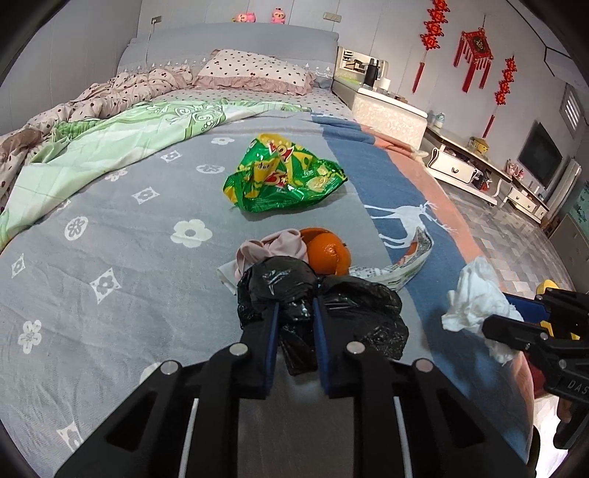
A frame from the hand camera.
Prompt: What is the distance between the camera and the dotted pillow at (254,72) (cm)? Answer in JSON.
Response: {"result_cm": 110.1}

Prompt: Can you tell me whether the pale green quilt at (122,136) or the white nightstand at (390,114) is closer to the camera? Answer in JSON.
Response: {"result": "pale green quilt"}

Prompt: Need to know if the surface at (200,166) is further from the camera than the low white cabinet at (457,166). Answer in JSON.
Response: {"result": false}

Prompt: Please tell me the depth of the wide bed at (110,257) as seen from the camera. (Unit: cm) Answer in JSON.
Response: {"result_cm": 18.9}

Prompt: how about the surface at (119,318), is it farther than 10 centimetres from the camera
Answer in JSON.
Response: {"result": true}

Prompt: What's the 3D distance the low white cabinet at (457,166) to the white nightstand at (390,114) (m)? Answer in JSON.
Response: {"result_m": 1.192}

